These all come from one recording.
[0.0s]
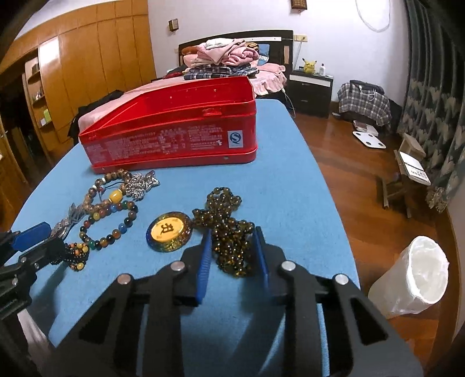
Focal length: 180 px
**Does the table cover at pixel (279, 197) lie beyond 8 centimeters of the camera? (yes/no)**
yes

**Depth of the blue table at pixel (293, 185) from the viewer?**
~16.9 centimeters

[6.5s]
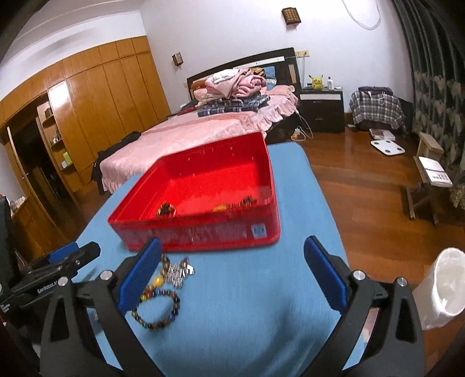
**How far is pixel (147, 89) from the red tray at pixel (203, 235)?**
~384.7 centimeters

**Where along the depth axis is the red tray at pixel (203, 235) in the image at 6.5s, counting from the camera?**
~20.3 centimeters

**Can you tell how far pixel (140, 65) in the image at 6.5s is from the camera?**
~260.0 centimeters

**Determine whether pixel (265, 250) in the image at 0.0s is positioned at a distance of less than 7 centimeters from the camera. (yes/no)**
no

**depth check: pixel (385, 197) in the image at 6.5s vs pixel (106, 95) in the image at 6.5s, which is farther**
pixel (106, 95) in the image at 6.5s

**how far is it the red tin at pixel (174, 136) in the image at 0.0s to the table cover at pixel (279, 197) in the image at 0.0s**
~12.4 centimeters

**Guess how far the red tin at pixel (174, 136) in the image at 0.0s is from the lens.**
~17.7 centimeters

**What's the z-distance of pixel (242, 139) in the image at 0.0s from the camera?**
~17.9 centimeters

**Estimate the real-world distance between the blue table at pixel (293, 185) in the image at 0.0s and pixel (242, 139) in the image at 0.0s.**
~7.1 centimeters

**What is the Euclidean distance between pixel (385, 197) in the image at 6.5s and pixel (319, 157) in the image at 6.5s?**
~66.6 centimeters

